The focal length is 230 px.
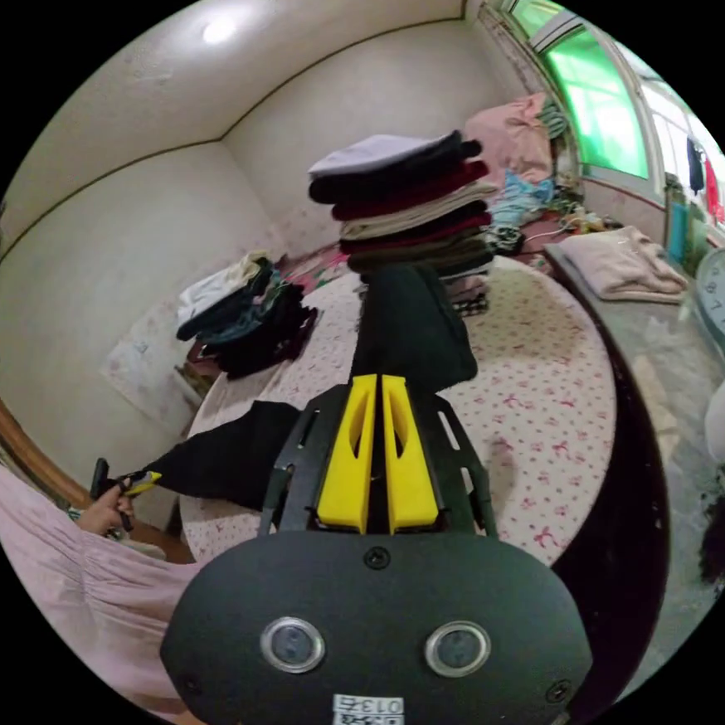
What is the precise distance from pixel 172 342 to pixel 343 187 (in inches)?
85.02

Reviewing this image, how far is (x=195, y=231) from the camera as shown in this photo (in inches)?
76.14

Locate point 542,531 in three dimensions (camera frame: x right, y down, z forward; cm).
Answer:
(23.2, 21.3, 19.1)

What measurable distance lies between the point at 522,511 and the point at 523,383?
22.2cm

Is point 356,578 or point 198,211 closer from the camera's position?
point 356,578

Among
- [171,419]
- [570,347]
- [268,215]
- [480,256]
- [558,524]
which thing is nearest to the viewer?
[558,524]

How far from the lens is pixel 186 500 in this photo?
0.505 metres

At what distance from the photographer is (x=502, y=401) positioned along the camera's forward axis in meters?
0.353

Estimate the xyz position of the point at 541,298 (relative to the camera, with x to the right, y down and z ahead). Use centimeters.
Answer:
(45.6, -17.4, 48.1)

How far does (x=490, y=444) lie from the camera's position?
1.028 ft

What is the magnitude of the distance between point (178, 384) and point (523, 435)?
2.405 metres

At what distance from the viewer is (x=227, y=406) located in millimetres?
740

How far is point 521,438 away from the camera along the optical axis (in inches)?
11.61

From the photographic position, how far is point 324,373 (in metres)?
0.624

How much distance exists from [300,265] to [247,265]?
198.2 centimetres

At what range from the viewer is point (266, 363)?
2.554ft

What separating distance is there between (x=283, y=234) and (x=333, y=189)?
296.0 centimetres

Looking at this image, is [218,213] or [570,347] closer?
[570,347]

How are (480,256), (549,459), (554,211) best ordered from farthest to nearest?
(554,211) → (480,256) → (549,459)

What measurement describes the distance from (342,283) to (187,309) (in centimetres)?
68.0

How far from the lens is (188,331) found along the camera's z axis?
68.6 cm

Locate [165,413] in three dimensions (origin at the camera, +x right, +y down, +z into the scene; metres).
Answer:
(-1.737, 0.408, 1.587)

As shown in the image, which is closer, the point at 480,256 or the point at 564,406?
the point at 564,406
